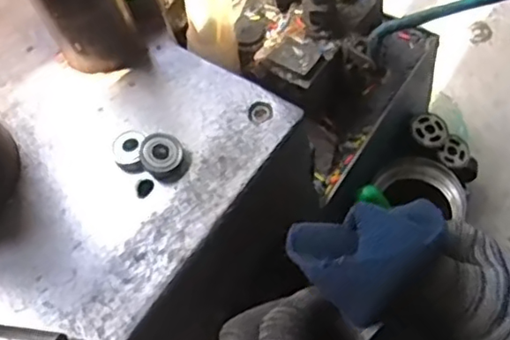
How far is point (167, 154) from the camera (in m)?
0.43
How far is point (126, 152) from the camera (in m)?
0.44
